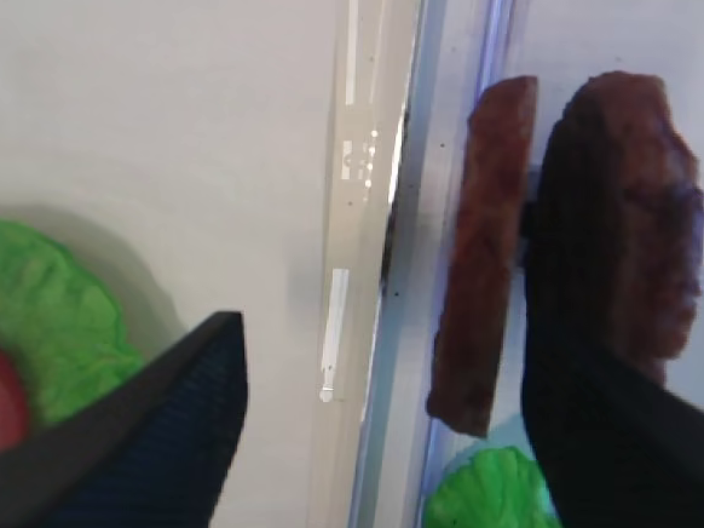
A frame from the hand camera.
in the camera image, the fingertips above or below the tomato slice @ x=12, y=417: Above.
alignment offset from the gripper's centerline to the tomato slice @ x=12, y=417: Left 11.7 centimetres and down 5.6 centimetres.
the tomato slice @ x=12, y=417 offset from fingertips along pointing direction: 4.9 centimetres.
